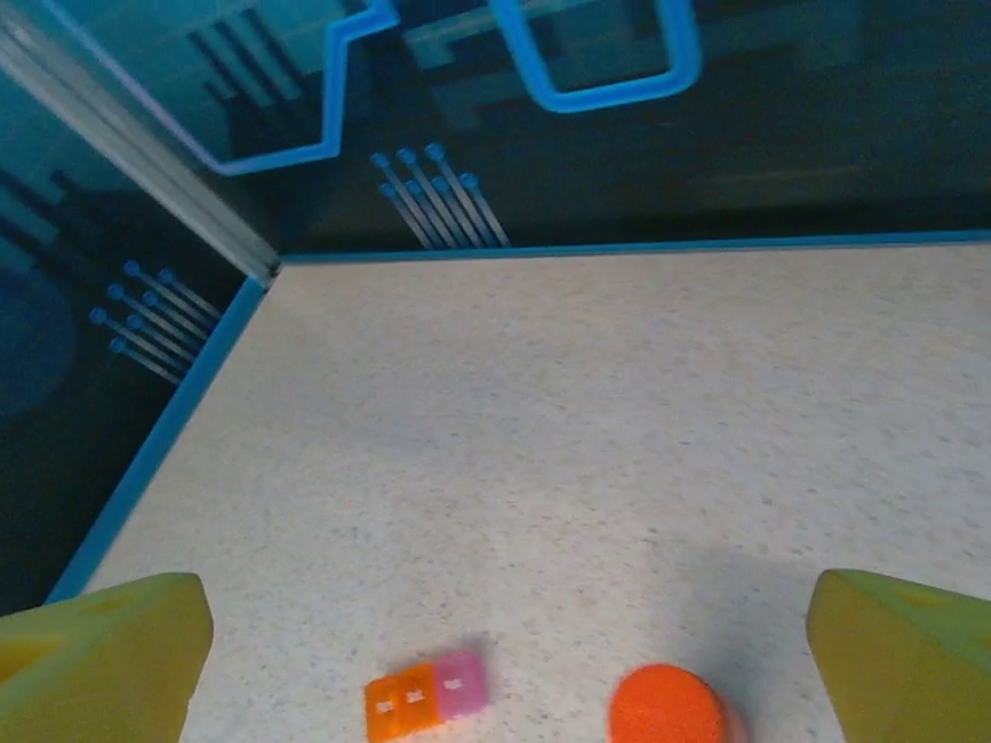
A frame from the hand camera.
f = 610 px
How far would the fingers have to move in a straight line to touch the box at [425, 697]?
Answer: The box at [425, 697] lies roughly 37.3 cm from the fingertips.
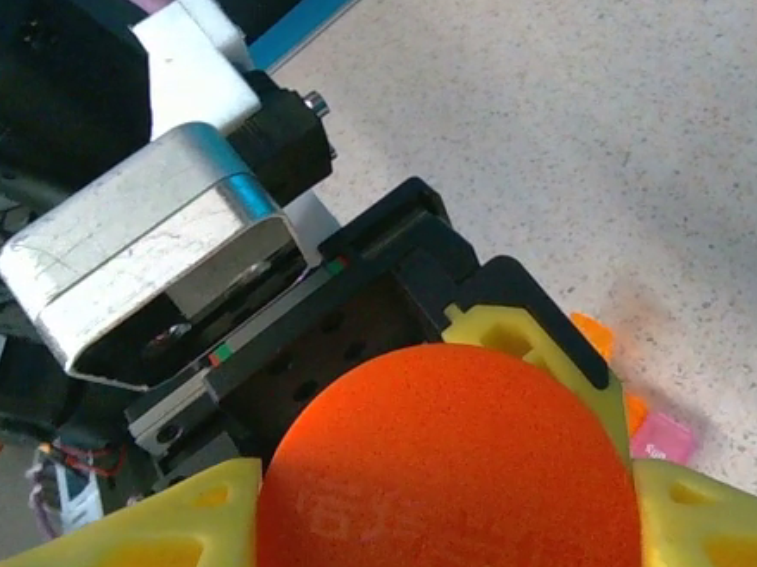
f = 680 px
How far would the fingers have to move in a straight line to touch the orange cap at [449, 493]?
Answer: The orange cap at [449, 493] lies roughly 1.7 cm from the fingertips.
